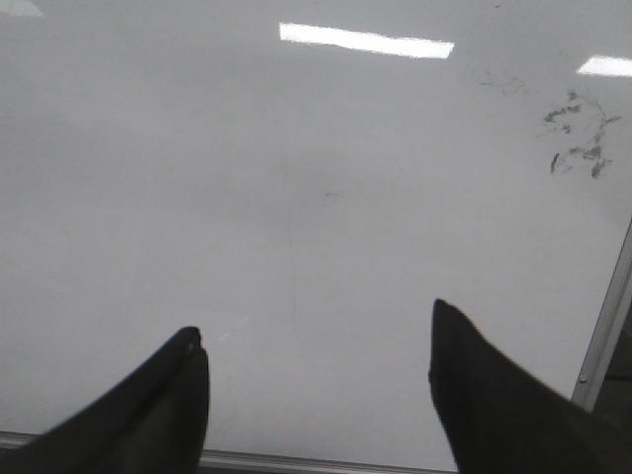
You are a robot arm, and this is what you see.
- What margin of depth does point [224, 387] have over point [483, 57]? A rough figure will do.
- approx. 9 centimeters
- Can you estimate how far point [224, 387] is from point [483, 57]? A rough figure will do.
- approx. 32 centimeters
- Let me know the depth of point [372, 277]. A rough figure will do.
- approx. 38 centimeters
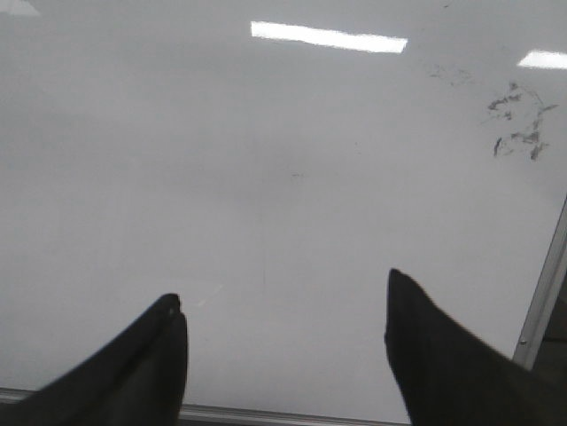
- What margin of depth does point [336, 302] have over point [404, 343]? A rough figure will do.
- approx. 29 centimeters
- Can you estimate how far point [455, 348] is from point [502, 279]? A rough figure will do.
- approx. 35 centimeters
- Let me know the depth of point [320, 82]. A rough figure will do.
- approx. 33 centimeters
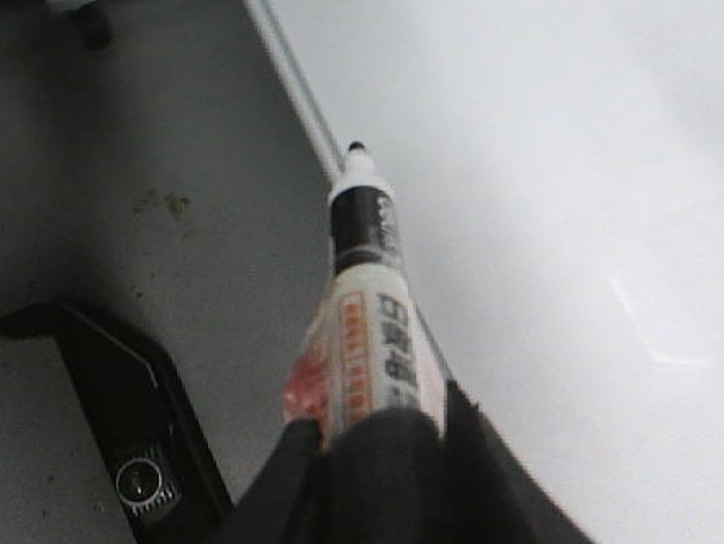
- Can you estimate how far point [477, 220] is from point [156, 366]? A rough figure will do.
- approx. 73 centimeters
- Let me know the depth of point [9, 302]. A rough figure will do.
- approx. 111 centimeters
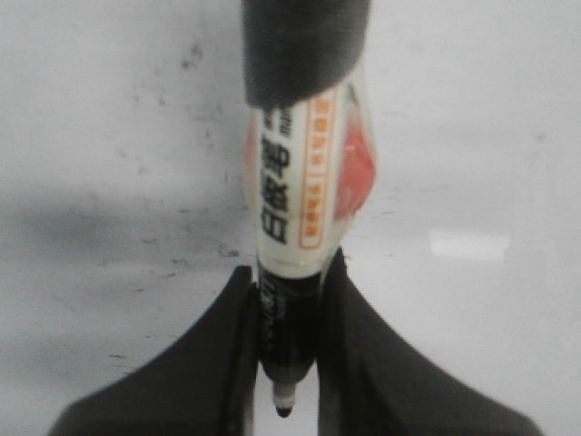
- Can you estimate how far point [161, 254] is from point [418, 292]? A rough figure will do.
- approx. 10 centimeters
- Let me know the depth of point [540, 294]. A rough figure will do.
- approx. 17 centimeters
